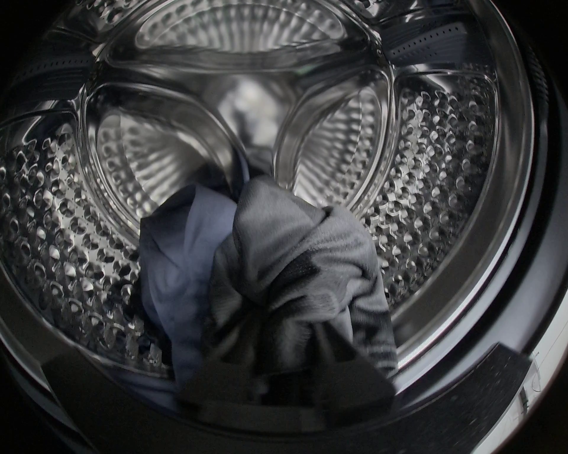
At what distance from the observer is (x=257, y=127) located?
151 mm

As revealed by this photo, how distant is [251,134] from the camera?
0.15m

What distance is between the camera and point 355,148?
249mm

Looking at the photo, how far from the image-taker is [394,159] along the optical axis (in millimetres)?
238

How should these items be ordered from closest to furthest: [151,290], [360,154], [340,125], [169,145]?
[151,290], [169,145], [340,125], [360,154]

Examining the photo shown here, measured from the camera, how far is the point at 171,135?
5.52 inches

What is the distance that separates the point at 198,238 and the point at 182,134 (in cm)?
13.0

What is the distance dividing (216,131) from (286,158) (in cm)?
8.7

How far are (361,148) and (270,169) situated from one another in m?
0.19

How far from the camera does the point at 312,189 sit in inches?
9.58

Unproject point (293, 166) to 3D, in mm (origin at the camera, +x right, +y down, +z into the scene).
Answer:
(14, -78, 192)

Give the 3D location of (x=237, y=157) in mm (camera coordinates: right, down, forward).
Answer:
(-52, -79, 164)

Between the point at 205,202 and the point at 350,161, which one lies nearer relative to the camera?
the point at 205,202

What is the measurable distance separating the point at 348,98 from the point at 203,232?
10.24 inches

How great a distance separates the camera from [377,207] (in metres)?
0.27

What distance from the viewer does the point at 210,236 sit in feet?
0.38

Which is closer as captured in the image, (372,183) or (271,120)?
(271,120)
